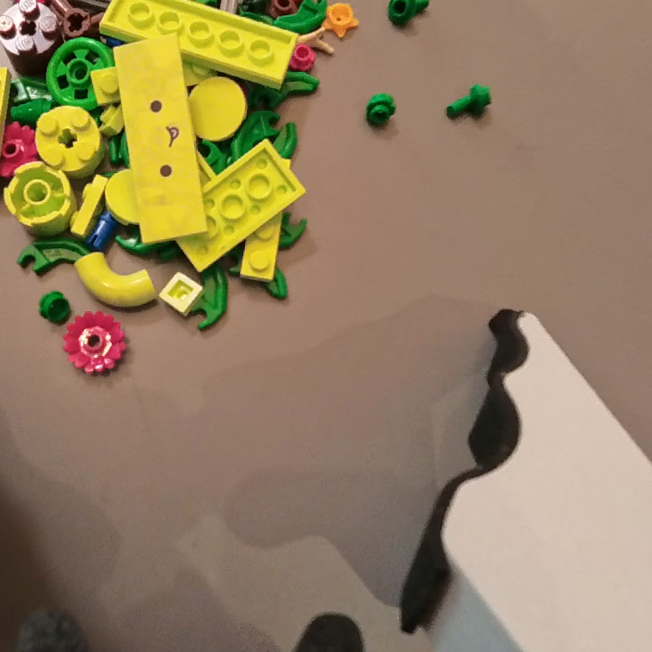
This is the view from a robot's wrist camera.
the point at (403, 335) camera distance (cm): 15.0
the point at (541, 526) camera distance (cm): 8.0
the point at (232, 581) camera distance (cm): 12.9
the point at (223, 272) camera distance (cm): 13.9
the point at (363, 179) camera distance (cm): 15.5
